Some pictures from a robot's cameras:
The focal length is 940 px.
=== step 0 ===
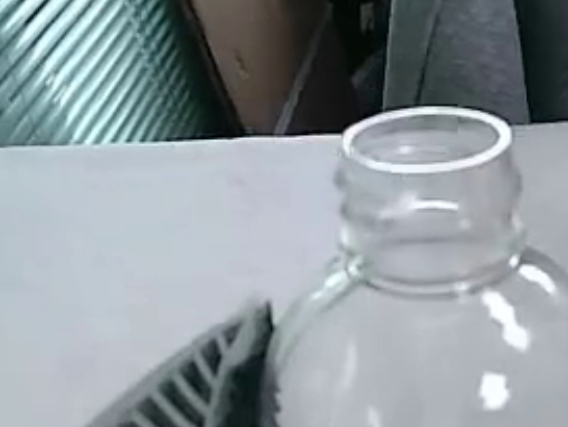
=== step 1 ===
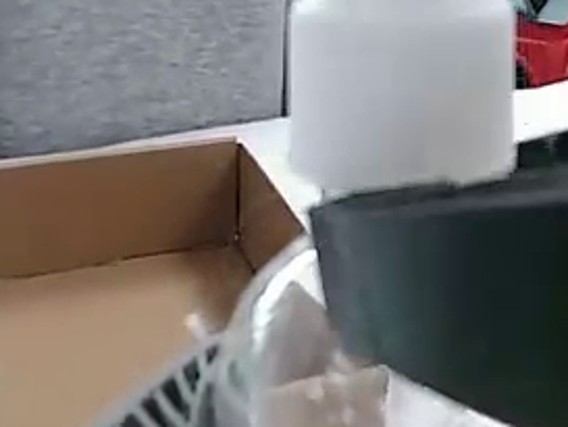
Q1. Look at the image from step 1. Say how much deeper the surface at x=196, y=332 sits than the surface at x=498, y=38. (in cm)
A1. 27.1 cm.

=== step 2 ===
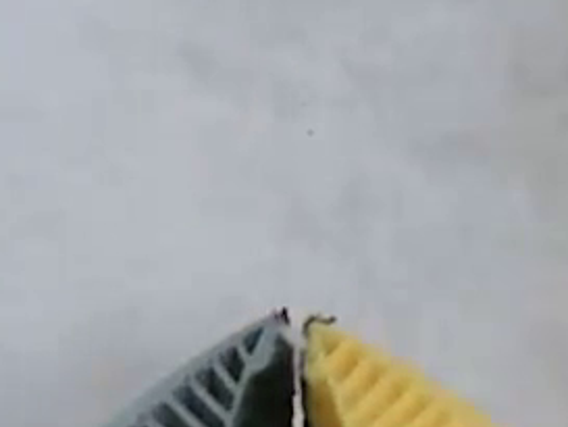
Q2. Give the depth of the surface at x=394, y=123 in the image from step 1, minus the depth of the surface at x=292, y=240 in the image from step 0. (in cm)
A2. -36.5 cm.

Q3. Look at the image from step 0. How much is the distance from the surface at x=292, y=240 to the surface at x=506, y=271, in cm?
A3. 34.6 cm.

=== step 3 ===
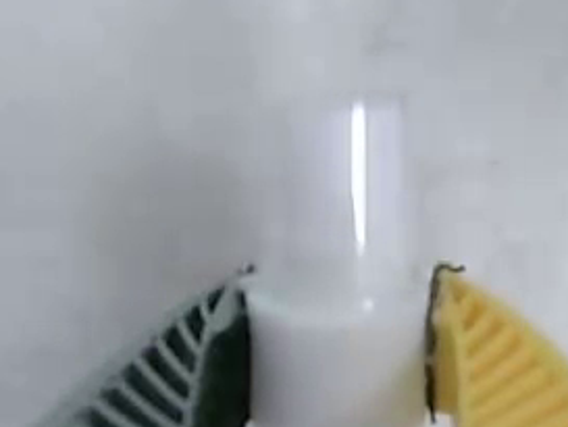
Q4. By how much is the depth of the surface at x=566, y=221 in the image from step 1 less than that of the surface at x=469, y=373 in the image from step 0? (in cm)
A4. 4.8 cm.

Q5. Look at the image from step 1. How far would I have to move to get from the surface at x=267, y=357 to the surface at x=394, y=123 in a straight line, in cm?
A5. 3.0 cm.

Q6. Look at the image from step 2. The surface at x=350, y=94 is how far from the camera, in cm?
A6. 19.5 cm.

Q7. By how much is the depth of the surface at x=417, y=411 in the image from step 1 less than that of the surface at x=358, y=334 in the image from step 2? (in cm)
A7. 7.4 cm.

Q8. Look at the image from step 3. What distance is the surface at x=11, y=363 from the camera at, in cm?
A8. 15.2 cm.

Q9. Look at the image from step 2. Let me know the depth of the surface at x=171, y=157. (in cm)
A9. 19.8 cm.

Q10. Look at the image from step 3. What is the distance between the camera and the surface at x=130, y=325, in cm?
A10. 15.3 cm.

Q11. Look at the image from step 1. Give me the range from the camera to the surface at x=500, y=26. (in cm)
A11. 9.4 cm.

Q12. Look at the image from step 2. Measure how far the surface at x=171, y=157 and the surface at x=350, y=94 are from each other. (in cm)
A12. 4.0 cm.

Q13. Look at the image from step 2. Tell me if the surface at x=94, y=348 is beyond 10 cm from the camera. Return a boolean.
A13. True

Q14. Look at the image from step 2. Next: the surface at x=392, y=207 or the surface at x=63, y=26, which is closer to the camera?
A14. The surface at x=392, y=207.

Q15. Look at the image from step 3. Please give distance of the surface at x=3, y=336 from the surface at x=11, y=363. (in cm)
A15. 0.4 cm.

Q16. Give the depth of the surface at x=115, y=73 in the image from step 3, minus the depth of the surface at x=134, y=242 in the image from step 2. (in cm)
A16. -4.1 cm.

